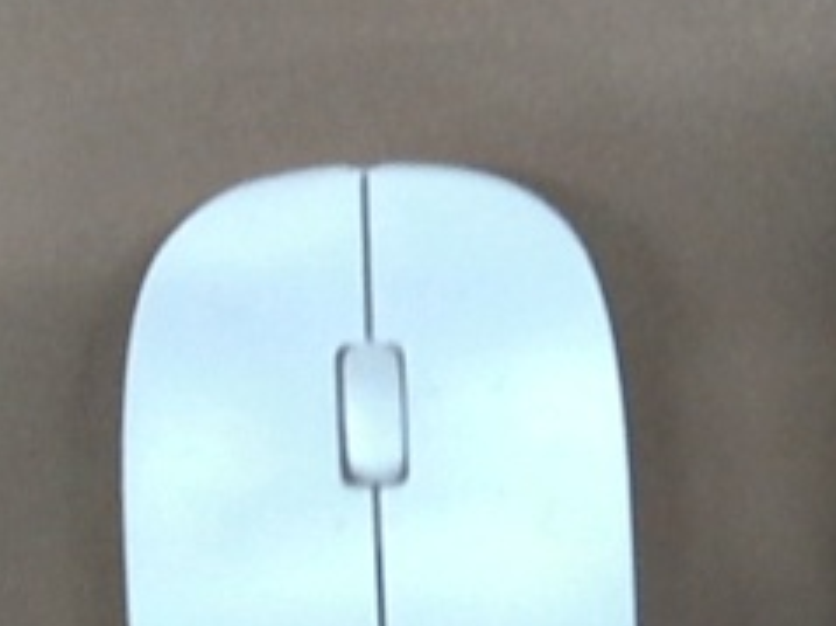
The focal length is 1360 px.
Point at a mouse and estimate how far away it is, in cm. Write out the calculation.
Position in the image: (376, 435)
Edges: (128, 610), (635, 599)
Span in the image = √((635 − 128)² + (610 − 599)²) = 507 px
Physical span ≈ 5.5 cm
Distance = focal length × physical span / span in the image = 1360 × 5.5 / 507 = 14.8 cm
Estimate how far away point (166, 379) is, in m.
0.146
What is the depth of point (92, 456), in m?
0.167
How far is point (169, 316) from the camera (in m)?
0.147
